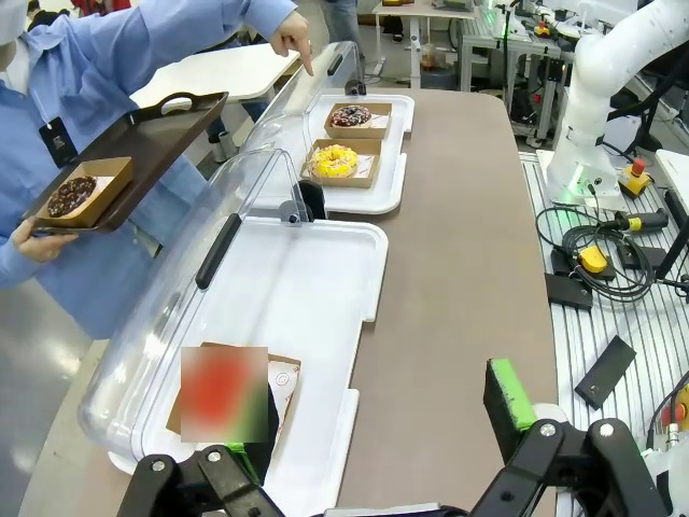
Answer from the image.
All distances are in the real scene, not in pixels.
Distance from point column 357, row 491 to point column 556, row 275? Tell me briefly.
22.8 in

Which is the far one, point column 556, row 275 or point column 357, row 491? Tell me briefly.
Point column 556, row 275 is further away.

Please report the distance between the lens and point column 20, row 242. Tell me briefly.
15.6 in, roughly.

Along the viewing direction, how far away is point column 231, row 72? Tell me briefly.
That's 52.0 in.

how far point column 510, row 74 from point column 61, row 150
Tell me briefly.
About 92.7 in.

